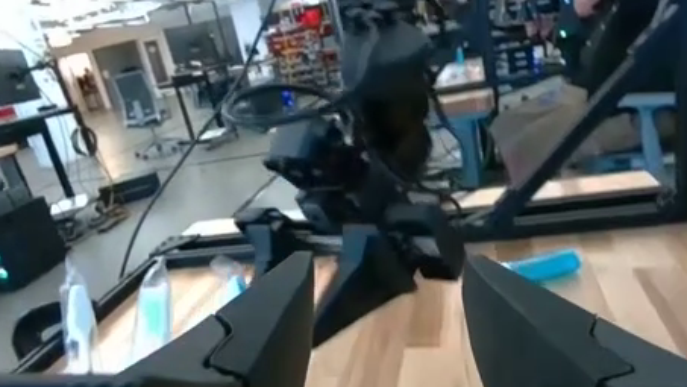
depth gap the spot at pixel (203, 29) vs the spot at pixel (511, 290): 15.1 feet
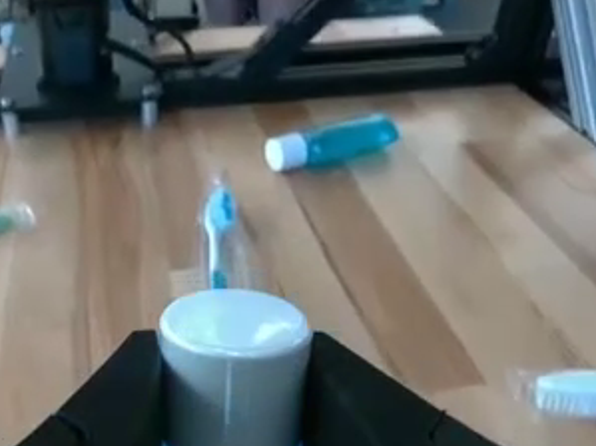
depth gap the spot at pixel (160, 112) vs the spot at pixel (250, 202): 0.3 feet
